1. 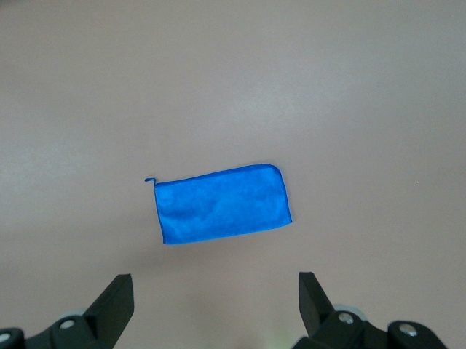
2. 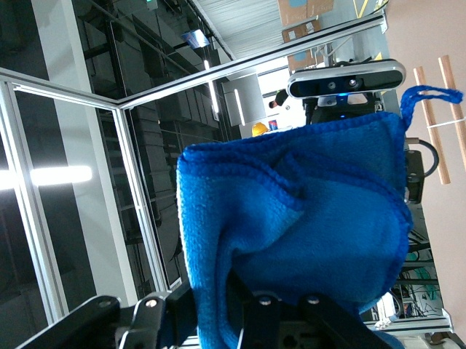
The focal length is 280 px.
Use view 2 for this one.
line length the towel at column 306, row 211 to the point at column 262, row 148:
3 cm
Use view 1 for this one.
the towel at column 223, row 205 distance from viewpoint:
64 cm
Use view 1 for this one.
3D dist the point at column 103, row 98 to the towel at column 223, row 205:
36 cm
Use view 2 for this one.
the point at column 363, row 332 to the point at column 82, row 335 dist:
9 cm
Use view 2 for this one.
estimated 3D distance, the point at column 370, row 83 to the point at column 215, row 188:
19 cm
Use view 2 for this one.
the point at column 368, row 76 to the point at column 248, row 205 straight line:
18 cm
